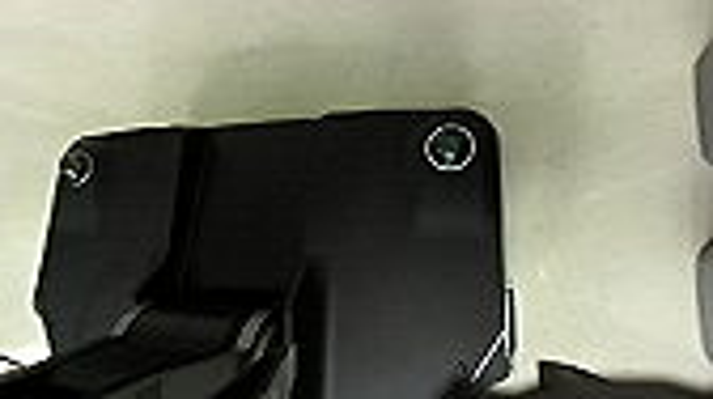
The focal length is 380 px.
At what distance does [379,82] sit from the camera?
76.3 centimetres

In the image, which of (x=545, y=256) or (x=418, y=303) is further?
(x=545, y=256)

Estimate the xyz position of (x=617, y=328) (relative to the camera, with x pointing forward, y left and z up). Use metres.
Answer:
(0.621, -0.424, -0.211)

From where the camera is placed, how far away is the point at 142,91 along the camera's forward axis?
90.2 cm

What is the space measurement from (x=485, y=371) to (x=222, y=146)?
17.97 inches

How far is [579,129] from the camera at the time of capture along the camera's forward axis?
665 millimetres

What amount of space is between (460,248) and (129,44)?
933 millimetres

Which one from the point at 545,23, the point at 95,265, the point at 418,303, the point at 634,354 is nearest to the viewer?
the point at 418,303

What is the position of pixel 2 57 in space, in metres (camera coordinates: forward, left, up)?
(1.035, 0.960, 0.386)

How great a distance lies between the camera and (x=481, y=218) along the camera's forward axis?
41.9cm

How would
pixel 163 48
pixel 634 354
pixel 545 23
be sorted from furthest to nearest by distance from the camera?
pixel 163 48, pixel 545 23, pixel 634 354

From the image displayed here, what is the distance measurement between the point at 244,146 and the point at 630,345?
2.241 ft

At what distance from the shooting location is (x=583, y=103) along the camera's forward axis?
667mm

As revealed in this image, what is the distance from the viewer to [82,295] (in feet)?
1.752

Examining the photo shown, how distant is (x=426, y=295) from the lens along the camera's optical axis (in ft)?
1.377

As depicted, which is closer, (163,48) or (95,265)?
(95,265)

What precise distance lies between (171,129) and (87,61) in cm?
62.0

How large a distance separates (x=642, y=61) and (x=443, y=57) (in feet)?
1.094

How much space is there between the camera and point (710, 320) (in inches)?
21.98

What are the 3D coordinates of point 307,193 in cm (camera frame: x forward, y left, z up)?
(46.7, 5.9, 0.8)

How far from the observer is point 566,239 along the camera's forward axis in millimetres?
652

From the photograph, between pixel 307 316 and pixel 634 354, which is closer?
pixel 307 316

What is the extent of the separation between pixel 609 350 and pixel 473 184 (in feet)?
1.417
